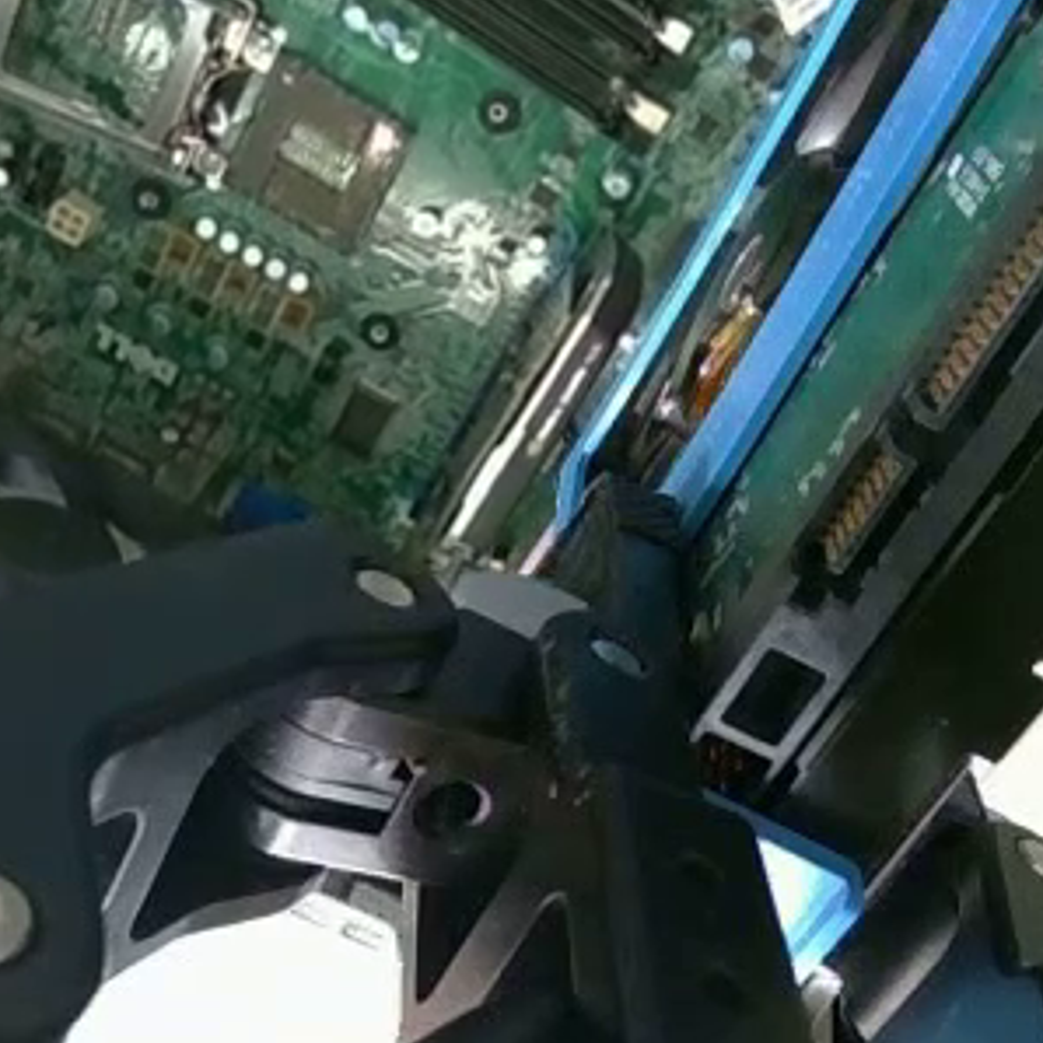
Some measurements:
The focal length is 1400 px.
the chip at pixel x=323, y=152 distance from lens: 0.392 m
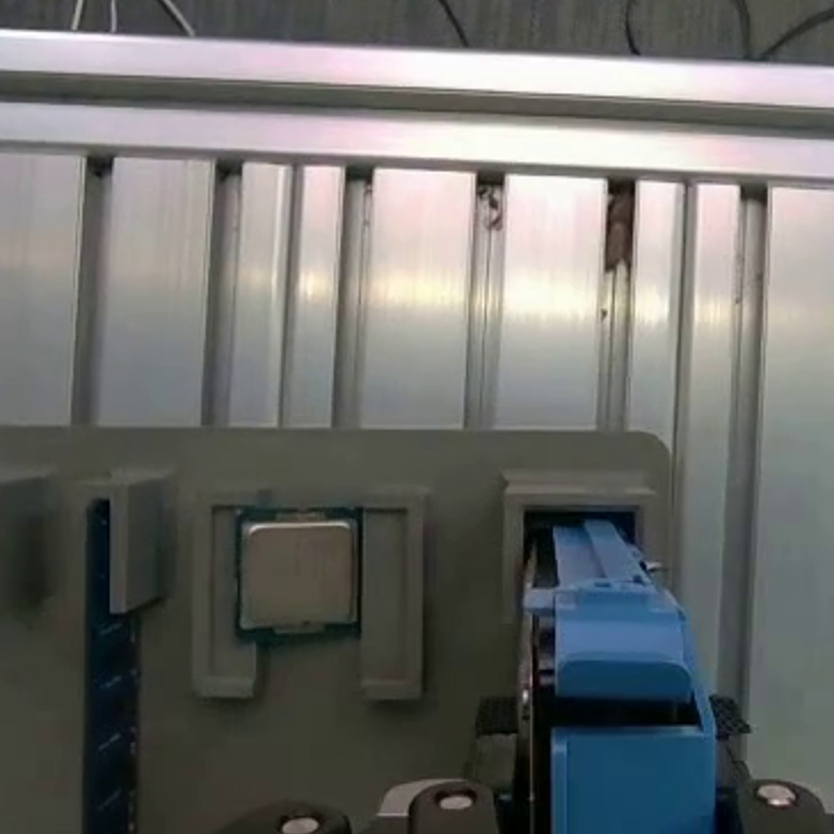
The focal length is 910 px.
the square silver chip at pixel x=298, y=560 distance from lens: 0.255 m
